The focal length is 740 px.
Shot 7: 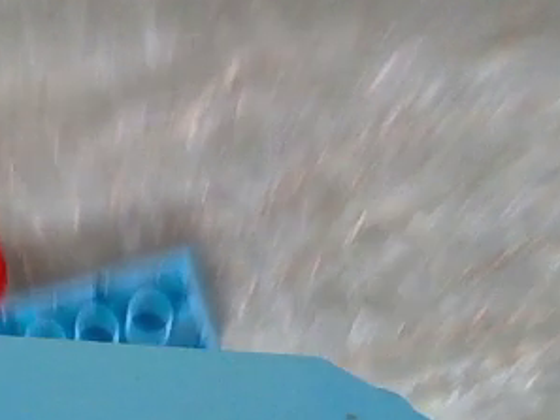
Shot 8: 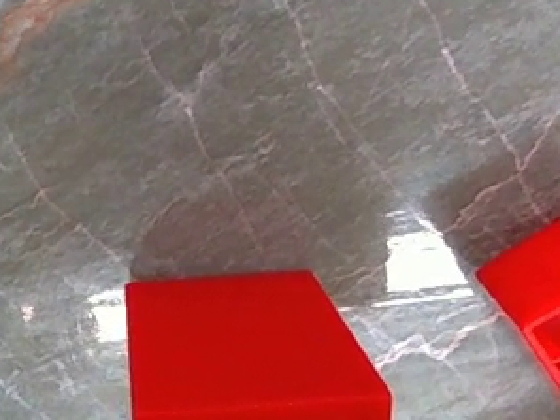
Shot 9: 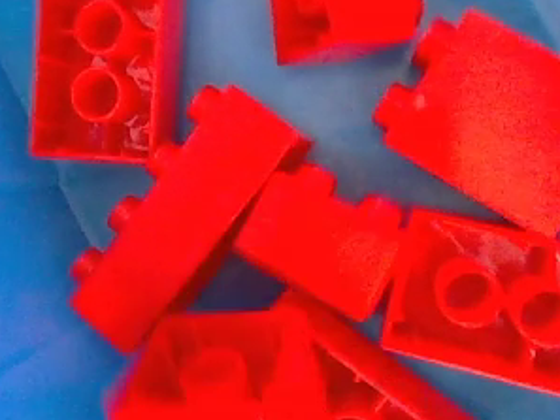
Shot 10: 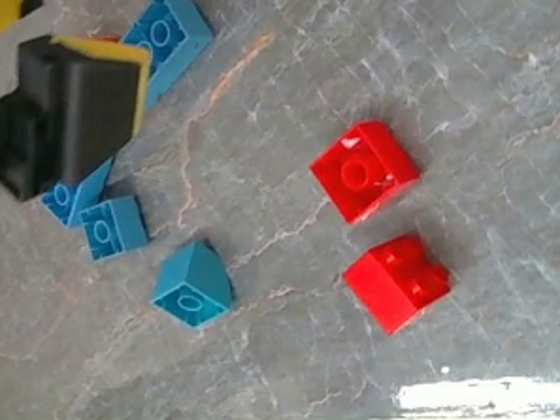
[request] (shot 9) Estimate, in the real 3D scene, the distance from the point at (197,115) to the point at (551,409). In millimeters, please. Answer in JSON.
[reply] {"answer_mm": 111}
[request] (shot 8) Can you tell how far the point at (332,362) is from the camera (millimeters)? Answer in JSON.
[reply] {"answer_mm": 96}
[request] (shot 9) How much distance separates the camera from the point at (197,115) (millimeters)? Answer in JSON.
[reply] {"answer_mm": 164}
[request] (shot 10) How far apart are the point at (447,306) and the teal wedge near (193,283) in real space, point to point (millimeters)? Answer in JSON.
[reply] {"answer_mm": 128}
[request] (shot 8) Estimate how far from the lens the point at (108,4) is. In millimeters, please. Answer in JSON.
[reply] {"answer_mm": 108}
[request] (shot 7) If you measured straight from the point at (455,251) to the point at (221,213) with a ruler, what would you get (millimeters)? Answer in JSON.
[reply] {"answer_mm": 69}
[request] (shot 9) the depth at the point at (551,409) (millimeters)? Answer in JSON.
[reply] {"answer_mm": 188}
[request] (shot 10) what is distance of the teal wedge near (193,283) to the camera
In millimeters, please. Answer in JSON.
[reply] {"answer_mm": 382}
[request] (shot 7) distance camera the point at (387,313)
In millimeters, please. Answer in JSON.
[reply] {"answer_mm": 226}
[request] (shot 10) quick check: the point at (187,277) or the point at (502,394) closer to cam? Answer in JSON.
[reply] {"answer": "point at (502,394)"}
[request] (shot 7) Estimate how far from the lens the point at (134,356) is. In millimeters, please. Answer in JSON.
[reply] {"answer_mm": 90}
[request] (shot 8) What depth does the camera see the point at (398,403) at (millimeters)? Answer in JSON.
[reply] {"answer_mm": 136}
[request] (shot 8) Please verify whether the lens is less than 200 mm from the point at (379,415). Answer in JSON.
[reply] {"answer": true}
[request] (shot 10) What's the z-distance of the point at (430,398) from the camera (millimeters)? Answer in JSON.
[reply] {"answer_mm": 342}
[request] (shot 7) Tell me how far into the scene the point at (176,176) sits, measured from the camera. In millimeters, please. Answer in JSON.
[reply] {"answer_mm": 223}
